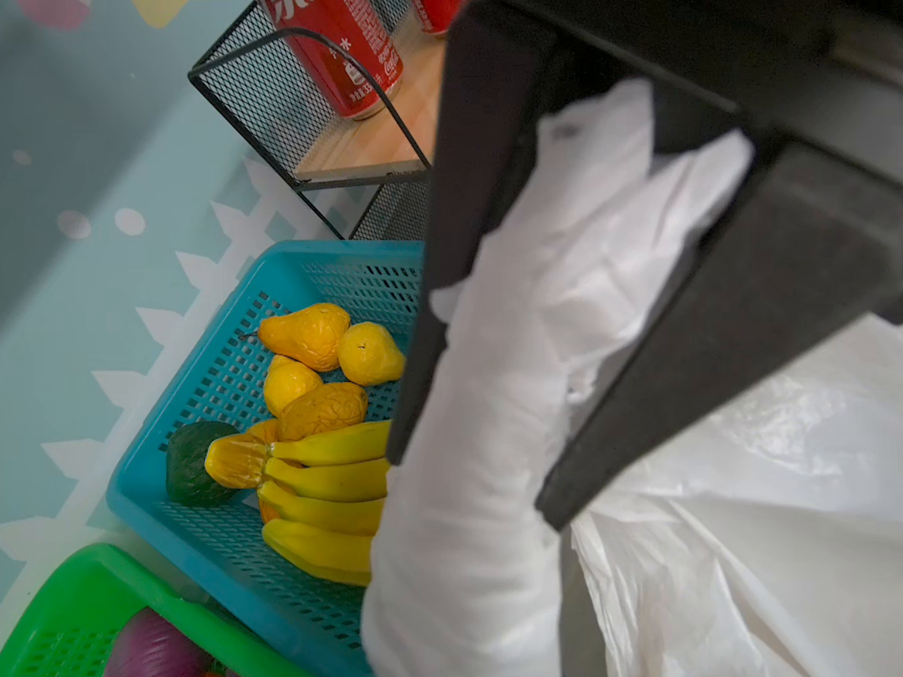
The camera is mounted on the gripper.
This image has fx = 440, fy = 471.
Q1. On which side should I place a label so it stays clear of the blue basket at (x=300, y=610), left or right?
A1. Right

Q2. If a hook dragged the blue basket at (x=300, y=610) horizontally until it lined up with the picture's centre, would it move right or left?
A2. Right

